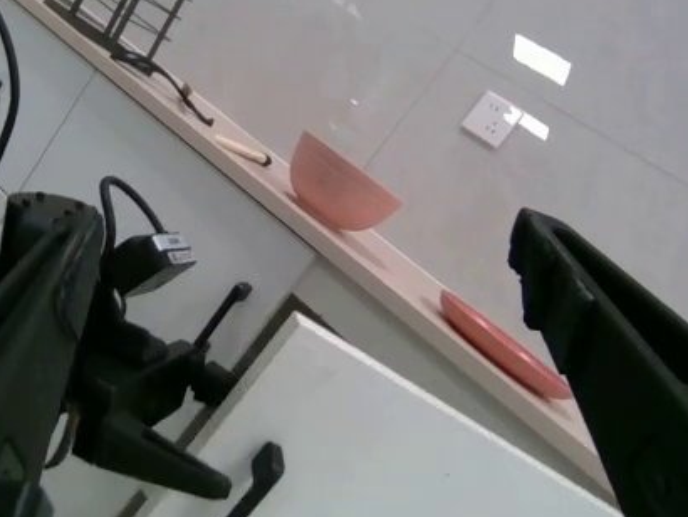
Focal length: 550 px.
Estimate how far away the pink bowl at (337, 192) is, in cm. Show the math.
Physical size ≈ 12.1 cm
Endpoints: (293, 160), (378, 223)
Size in the image = sqrt((378 - 293)^2 + (223 - 160)^2) = 106 px
Depth = focal length * physical size / size in the image = 550 * 12.1 / 106 = 62.8 cm
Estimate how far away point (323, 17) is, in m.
1.211
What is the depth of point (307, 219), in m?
0.564
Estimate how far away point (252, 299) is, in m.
0.594
